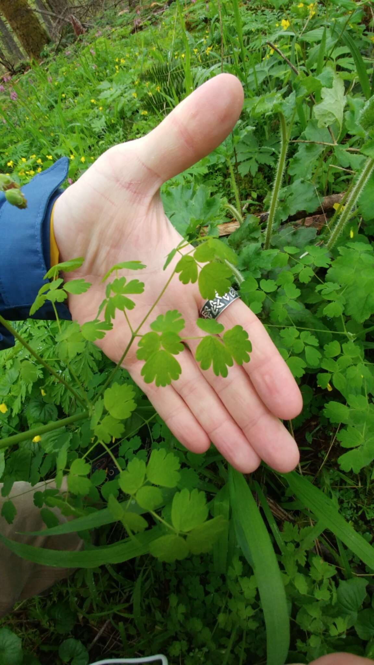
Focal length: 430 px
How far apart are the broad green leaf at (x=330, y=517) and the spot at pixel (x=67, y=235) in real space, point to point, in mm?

270 millimetres

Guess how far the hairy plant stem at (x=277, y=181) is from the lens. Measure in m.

Looks like 0.314 metres.

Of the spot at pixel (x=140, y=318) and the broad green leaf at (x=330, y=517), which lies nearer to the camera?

It's the broad green leaf at (x=330, y=517).

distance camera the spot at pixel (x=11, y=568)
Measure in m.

Looks like 0.300 metres.

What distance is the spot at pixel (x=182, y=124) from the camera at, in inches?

It's about 10.8 inches away.

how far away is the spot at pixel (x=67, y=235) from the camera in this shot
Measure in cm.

About 33.1 centimetres.

